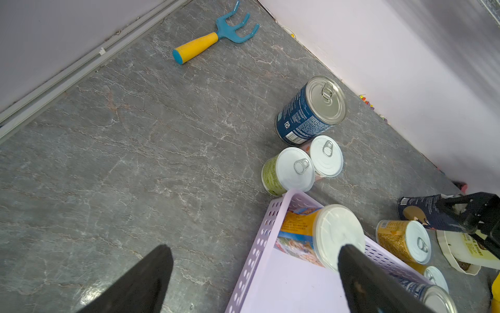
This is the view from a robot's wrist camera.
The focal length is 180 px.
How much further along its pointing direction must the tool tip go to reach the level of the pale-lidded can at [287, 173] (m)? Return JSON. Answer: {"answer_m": 0.18}
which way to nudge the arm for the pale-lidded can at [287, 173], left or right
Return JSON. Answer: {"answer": "right"}
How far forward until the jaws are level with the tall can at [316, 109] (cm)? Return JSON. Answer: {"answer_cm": 22}
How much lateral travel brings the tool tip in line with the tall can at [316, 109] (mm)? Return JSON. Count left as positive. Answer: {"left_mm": -104}
